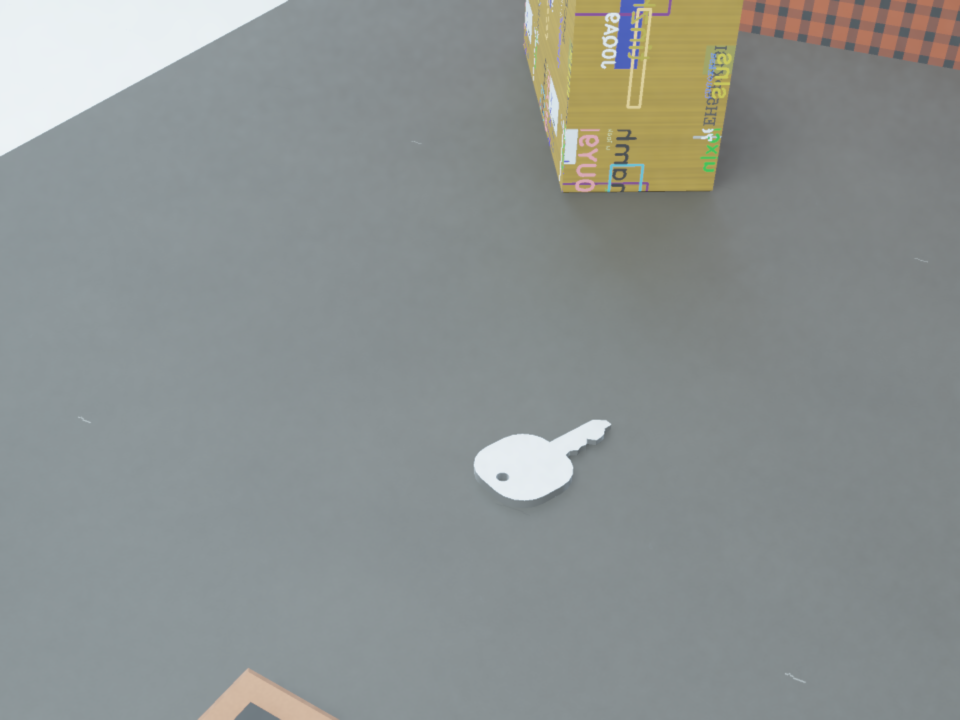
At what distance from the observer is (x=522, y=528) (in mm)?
320

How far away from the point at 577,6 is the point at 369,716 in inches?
11.04

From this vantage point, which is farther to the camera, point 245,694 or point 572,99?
point 572,99

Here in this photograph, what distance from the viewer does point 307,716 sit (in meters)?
0.251

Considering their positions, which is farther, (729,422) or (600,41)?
(600,41)

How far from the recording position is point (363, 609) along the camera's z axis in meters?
0.295

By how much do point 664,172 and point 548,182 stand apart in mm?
49

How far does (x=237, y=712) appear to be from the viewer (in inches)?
9.92

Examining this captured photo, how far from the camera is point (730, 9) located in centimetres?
43.7

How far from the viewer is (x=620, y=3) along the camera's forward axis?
0.433m

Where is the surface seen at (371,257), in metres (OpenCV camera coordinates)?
(-0.041, -0.039, 0.435)

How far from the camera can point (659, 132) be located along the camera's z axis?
0.466 metres

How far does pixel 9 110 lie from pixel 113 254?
1.782m

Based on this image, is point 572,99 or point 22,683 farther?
point 572,99

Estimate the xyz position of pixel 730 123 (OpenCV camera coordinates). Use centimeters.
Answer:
(11.9, -11.2, 54.1)

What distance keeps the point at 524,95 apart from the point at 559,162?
0.296 feet

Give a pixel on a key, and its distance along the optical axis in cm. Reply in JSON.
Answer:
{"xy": [533, 465], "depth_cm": 33.6}

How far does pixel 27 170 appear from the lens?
1.592 feet
